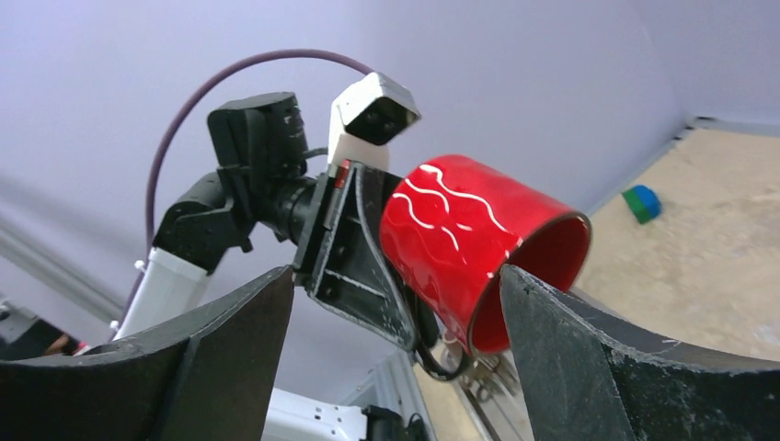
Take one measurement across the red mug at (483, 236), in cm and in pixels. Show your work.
Real size ≈ 7.6 cm
Opposite edges: (420, 298), (532, 189)
Size in pixels = √((532 − 420)² + (298 − 189)²) = 156 px
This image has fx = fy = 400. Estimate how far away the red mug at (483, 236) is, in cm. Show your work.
Depth = focal length × real size ÷ size in pixels = 400 × 7.6 ÷ 156 = 19.5 cm
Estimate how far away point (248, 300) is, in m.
0.11
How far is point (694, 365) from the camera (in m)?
0.06
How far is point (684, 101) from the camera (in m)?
0.76
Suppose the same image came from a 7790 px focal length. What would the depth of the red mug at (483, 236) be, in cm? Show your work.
Depth = focal length × real size ÷ size in pixels = 7790 × 7.6 ÷ 156 = 379.5 cm
